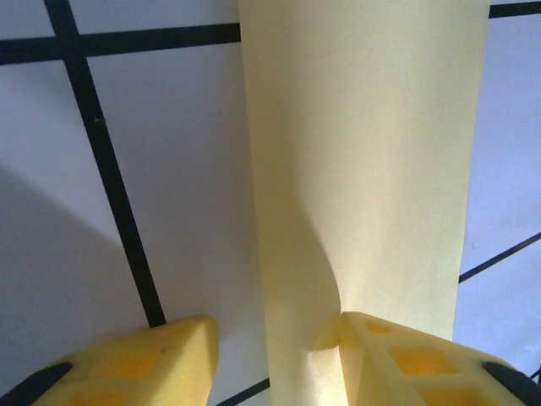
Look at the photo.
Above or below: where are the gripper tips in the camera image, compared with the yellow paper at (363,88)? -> Below.
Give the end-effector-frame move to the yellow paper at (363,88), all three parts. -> Right by 2.5cm, up by 6.0cm, forward by 3.0cm.
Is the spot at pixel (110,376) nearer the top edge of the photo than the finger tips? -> No.
